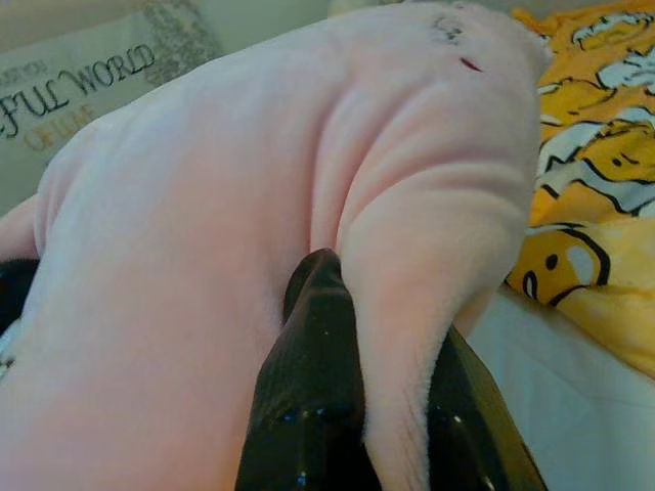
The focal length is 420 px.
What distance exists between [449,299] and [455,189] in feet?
0.135

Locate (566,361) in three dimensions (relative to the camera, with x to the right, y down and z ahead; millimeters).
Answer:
(154, 75, 263)

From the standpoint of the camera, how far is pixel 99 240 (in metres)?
0.114

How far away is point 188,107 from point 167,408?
0.094 m

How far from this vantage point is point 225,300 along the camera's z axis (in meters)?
0.099

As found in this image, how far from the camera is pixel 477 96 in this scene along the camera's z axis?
123mm

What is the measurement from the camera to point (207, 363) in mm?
89

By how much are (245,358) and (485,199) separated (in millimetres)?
68

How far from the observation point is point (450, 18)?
0.542 feet

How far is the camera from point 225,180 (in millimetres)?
117

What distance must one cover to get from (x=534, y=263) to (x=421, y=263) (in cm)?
28.5

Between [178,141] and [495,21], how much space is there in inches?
5.64

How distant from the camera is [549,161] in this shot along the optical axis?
448 mm

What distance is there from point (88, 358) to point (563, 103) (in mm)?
658

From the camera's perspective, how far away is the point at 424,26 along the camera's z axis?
15.7 centimetres

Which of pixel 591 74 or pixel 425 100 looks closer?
pixel 425 100

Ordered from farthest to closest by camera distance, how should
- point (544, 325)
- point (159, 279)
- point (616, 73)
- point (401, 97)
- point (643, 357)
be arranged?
point (616, 73) → point (544, 325) → point (643, 357) → point (401, 97) → point (159, 279)

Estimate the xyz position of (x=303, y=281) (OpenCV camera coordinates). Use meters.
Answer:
(-0.005, 0.008, 0.087)

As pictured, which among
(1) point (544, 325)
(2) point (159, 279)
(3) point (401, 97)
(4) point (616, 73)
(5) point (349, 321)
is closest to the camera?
(5) point (349, 321)

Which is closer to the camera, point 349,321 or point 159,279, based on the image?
point 349,321

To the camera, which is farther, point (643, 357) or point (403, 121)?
point (643, 357)

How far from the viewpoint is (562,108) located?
1.847 ft

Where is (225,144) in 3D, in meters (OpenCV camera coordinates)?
(-0.030, -0.030, 0.124)
